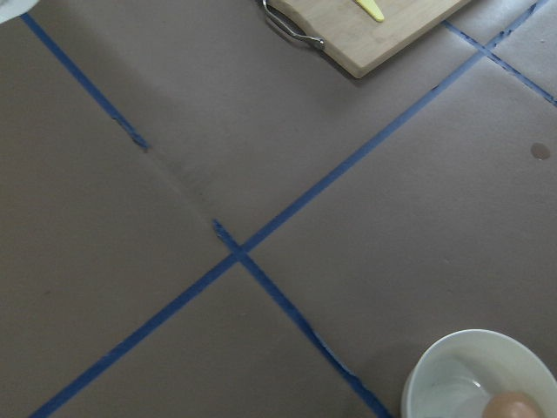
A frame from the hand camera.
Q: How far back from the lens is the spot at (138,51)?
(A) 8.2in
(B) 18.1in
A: B
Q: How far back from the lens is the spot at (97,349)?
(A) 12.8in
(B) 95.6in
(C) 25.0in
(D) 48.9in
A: A
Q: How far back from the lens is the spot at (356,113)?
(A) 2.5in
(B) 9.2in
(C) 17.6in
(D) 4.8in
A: C
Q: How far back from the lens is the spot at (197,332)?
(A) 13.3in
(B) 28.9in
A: A
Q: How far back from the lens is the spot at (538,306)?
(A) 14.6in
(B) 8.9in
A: A
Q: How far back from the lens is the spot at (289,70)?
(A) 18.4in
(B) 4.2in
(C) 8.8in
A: A
